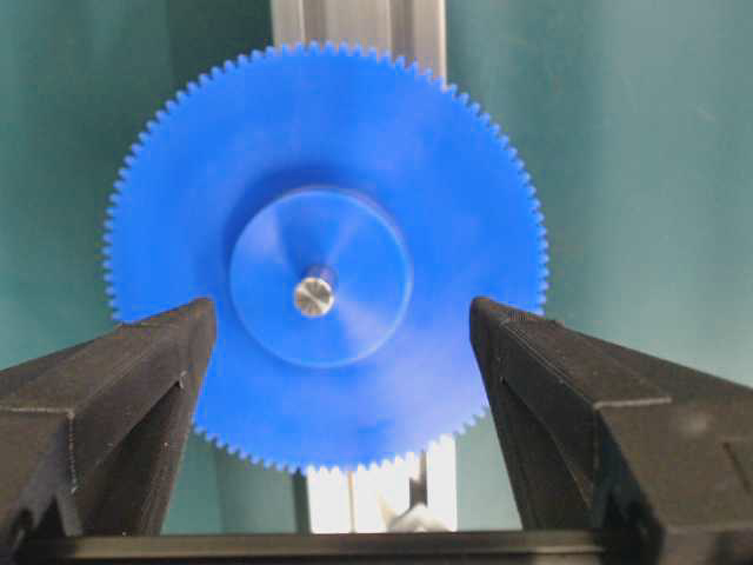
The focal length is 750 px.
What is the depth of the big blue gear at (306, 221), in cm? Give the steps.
Physical size ≈ 15.7 cm
Opposite edges: (199, 79), (462, 428)
Size in the image = √((462 - 199)² + (428 - 79)²) = 437 px
Depth = focal length × physical size / size in the image = 750 × 15.7 / 437 = 26.9 cm
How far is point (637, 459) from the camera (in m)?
0.089
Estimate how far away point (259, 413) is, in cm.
28.3
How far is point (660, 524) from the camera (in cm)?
8.3
